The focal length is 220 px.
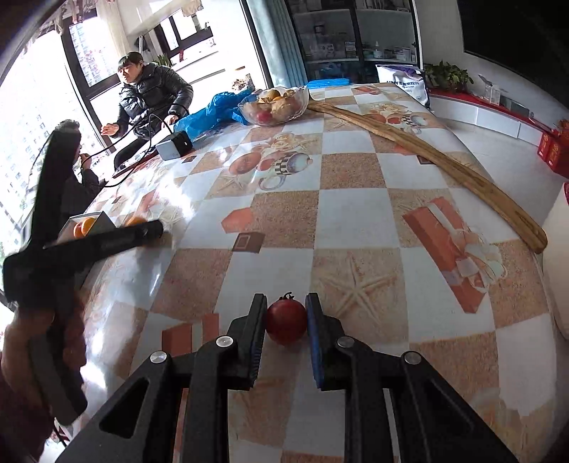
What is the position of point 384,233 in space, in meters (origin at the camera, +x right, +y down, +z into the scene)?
(0.071, -0.007, 0.147)

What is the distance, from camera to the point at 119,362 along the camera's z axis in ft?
0.400

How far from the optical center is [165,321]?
0.141 meters

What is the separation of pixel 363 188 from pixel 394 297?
0.336ft

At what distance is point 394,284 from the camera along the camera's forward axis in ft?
0.401

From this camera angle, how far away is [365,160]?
20.8 cm

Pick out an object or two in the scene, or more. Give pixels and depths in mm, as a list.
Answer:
- small red tomato-like fruit (286, 322): 103 mm

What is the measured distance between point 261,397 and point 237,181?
0.207 metres

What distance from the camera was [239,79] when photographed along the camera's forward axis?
3.366 ft

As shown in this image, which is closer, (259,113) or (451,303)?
(451,303)

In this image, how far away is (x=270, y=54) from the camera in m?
1.002

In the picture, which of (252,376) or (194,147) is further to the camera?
(194,147)

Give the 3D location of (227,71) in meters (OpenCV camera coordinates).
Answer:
(-0.408, -1.184, 1.127)

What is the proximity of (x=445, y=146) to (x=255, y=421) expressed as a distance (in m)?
0.313

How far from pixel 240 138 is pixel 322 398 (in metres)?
0.349

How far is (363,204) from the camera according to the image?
6.65 inches

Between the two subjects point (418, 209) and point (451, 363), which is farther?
point (418, 209)

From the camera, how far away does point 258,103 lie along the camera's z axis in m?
0.295
